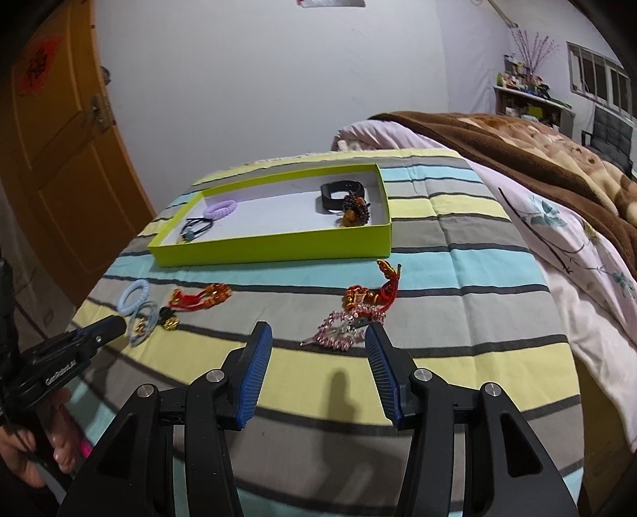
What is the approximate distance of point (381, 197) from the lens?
0.28 meters

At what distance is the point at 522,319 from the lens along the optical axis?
5.24 inches

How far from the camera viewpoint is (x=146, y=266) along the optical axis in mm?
284

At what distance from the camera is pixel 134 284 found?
25.2cm

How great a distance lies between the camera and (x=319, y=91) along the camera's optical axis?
110.8 cm

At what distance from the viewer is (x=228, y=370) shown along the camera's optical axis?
3.21 inches

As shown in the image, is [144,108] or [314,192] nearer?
[314,192]

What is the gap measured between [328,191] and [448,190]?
6.21 inches

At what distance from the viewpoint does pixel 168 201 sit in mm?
1214

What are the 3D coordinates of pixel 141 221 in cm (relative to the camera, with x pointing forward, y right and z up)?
(91.5, -81.3, 21.2)

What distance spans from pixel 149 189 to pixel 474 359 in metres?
1.55

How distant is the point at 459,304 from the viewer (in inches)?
6.34

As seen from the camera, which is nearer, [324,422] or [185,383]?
[324,422]

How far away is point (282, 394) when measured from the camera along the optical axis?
139 millimetres

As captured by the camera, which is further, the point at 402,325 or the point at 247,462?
the point at 402,325

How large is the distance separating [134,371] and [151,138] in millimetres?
1339

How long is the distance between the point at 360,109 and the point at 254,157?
0.69 m

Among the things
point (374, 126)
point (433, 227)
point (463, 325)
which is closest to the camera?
point (463, 325)

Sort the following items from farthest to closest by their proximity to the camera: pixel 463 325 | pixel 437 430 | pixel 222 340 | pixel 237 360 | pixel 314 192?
1. pixel 314 192
2. pixel 222 340
3. pixel 463 325
4. pixel 237 360
5. pixel 437 430

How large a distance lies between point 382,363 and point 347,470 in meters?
0.07

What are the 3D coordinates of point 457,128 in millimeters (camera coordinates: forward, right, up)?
(508, 384, 378)

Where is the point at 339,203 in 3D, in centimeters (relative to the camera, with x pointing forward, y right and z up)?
(26.8, 2.6, 7.2)

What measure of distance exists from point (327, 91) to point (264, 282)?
1.35 meters
